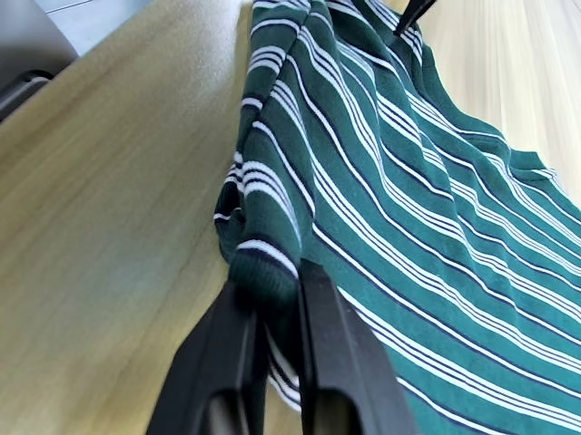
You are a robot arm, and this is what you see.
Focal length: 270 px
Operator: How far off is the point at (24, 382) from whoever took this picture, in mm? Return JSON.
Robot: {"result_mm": 81}
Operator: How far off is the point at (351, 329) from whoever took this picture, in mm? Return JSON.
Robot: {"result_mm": 64}
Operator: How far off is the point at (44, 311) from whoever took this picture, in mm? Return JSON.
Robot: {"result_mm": 87}
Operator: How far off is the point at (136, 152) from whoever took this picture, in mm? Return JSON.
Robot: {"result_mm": 114}
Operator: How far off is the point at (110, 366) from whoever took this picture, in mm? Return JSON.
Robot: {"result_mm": 91}
